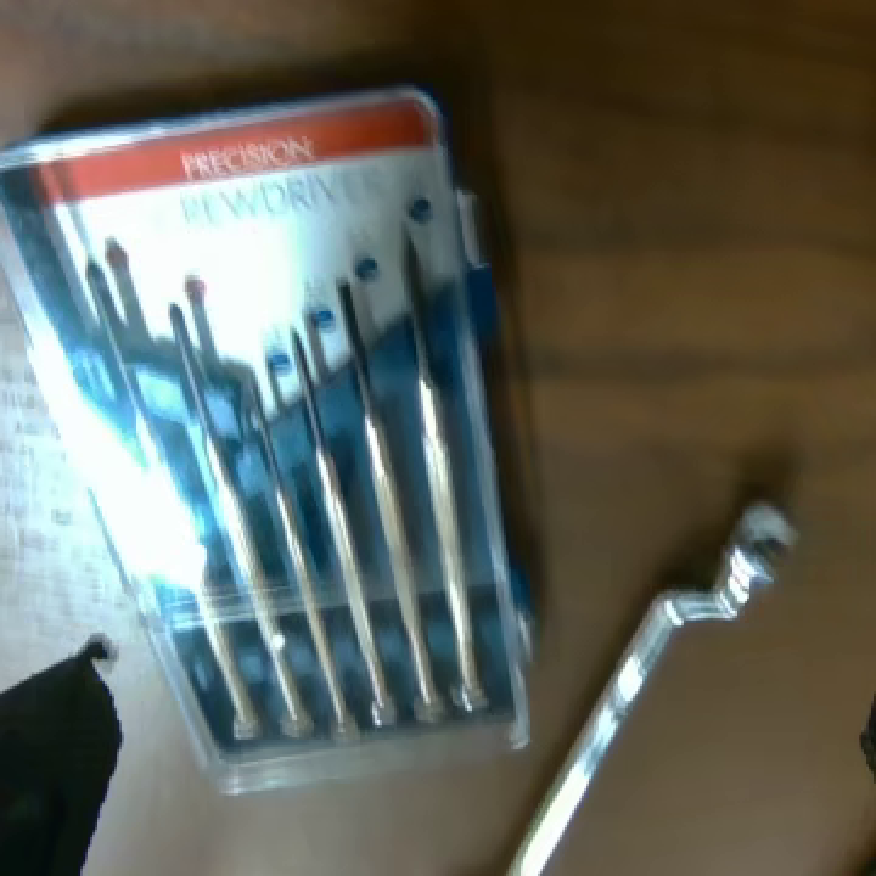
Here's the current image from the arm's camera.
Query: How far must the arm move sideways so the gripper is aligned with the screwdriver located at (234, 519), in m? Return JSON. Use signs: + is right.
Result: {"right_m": -0.050}
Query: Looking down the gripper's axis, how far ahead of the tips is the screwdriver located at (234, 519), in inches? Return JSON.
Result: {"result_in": 2.5}
